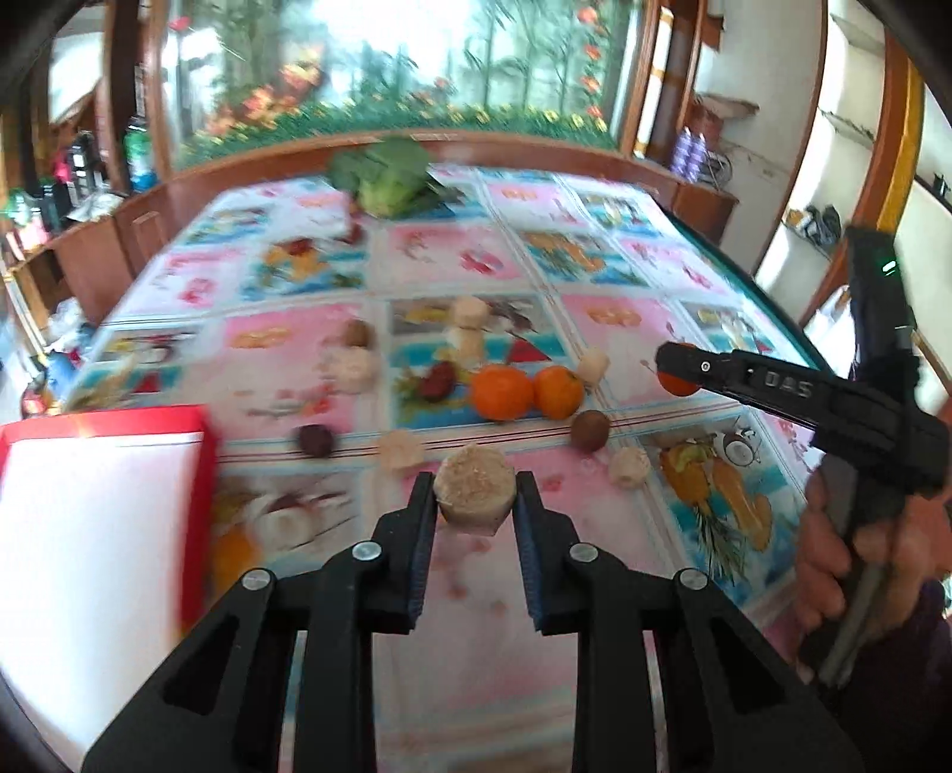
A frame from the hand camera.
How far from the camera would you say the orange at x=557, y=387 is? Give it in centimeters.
The orange at x=557, y=387 sits about 20.0 cm away.
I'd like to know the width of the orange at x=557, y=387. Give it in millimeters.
31 mm or so.
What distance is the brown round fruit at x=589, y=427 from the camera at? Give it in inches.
Maybe 7.5 in.
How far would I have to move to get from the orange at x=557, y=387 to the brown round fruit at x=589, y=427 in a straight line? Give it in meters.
It comes to 0.029 m.
